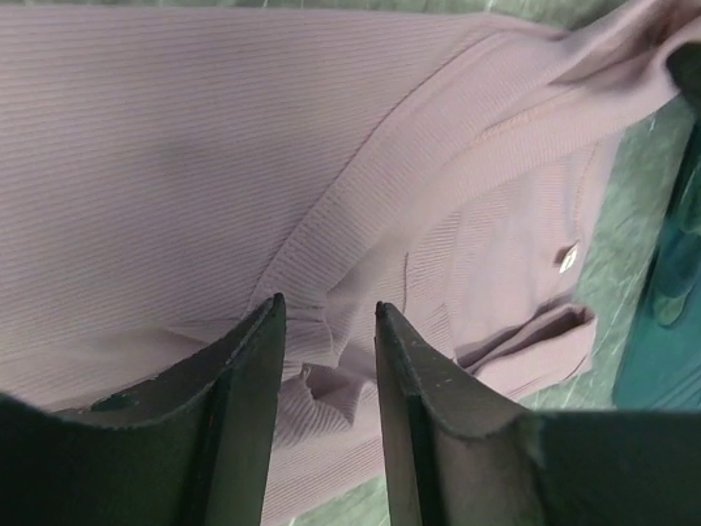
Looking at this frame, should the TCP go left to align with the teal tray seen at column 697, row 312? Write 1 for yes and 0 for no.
0
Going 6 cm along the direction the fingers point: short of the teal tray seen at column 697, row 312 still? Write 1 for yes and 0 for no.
1
